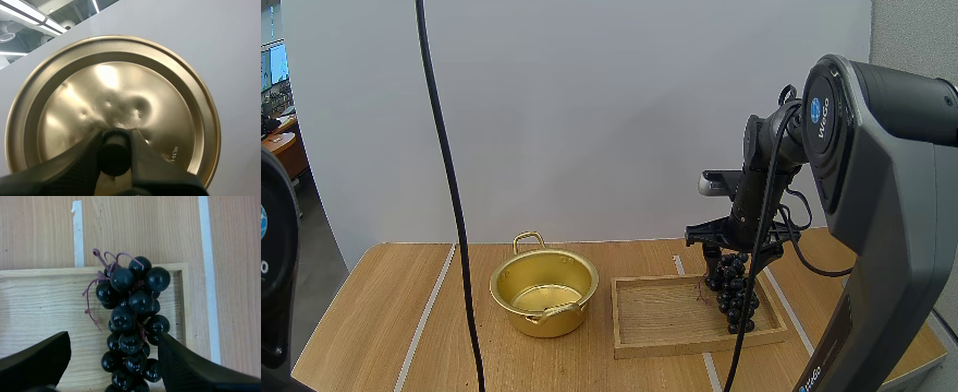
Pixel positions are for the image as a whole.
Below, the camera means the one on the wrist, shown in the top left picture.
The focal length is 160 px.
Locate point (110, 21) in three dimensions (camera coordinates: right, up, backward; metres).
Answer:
(-0.057, 0.193, -0.398)

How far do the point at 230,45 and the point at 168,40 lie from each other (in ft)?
0.514

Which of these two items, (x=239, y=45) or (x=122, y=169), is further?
(x=239, y=45)

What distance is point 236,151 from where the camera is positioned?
0.424 m

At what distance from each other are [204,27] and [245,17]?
104mm

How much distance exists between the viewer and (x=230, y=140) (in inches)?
16.45

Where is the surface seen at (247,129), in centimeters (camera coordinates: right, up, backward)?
(30.3, -8.4, -41.5)

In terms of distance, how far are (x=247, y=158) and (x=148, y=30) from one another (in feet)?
1.425

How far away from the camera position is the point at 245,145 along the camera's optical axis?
0.423m

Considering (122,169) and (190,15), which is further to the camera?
(190,15)

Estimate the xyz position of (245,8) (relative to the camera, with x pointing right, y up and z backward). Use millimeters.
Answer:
(279, 222, -393)

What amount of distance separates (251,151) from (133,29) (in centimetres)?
45.3

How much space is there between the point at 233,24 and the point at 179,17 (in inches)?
5.25

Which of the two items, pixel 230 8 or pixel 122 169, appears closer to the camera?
pixel 122 169

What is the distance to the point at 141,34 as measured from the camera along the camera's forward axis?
1.294ft

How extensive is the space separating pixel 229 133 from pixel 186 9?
0.339 m

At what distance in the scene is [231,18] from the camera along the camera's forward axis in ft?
1.285

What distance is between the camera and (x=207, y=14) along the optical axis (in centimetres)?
39.5

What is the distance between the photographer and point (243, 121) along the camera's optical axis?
40.9 centimetres

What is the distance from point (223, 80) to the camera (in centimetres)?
39.0

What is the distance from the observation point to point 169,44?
39.0 cm
